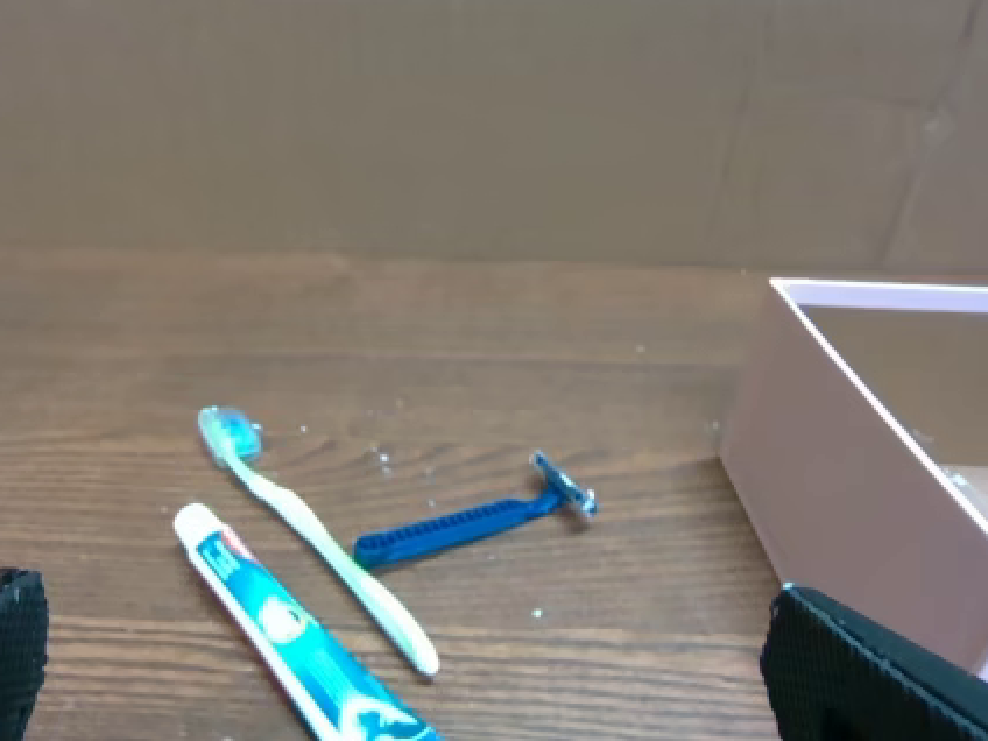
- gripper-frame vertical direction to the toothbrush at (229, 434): down
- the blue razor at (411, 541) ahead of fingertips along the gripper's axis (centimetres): 19
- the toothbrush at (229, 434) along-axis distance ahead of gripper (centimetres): 25
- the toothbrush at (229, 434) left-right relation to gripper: left
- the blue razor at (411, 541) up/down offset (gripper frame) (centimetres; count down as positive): 15
